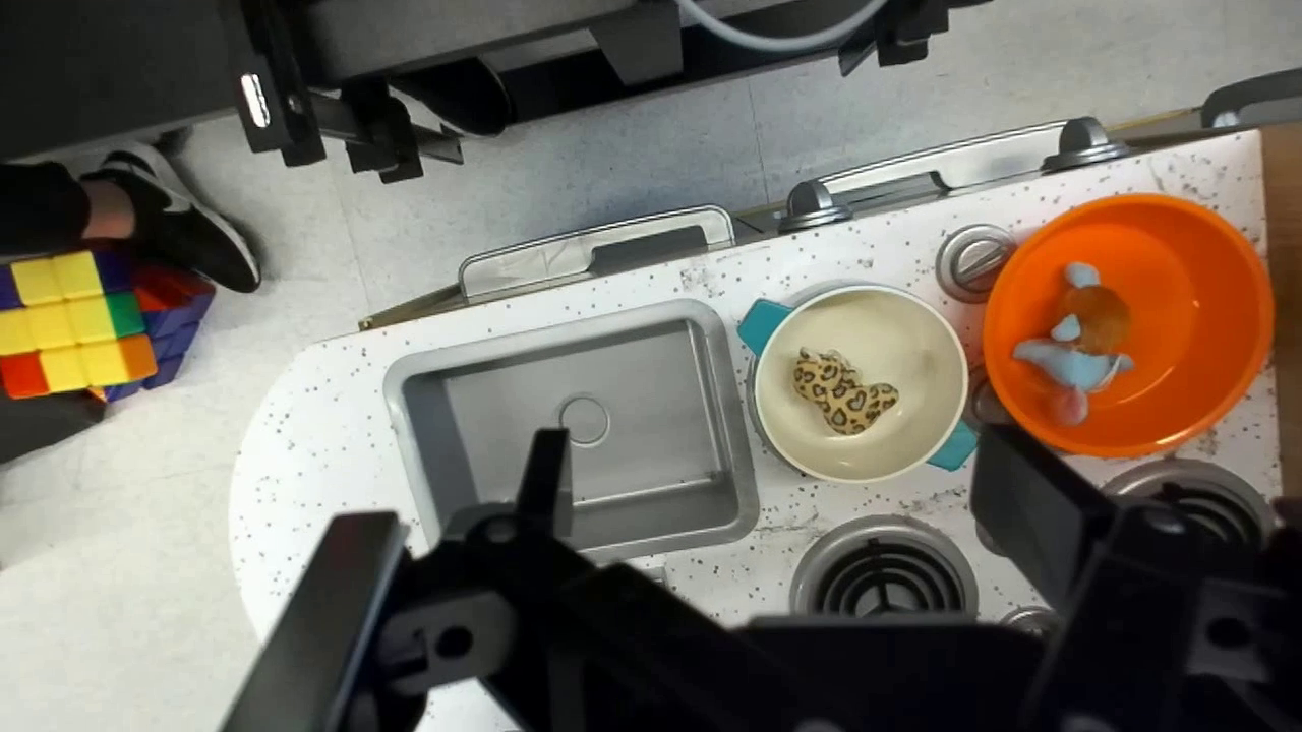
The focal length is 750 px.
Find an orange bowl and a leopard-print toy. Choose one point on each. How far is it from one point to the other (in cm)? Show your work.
Orange bowl: at (1173, 257), depth ≈ 46.8 cm
Leopard-print toy: at (825, 379), depth ≈ 49.8 cm
Gap in the image plane ≈ 22.4 cm
Depth gap = 49.8 − 46.8 = 3.0 cm
Distance = √(gap in the image plane² + depth gap²) = √(22.4² + 3.0²) = 22.6 cm
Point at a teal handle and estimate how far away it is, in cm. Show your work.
Location: (766, 313)
Edges: (745, 344), (775, 303)
Size in pixels = √((775 − 745)² + (344 − 303)²) = 51 px
Physical size ≈ 3.4 cm
Depth = focal length × physical size / size in pixels = 750 × 3.4 / 51 = 50.0 cm
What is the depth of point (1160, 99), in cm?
101.0
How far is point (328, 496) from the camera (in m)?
0.581
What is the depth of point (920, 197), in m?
0.546
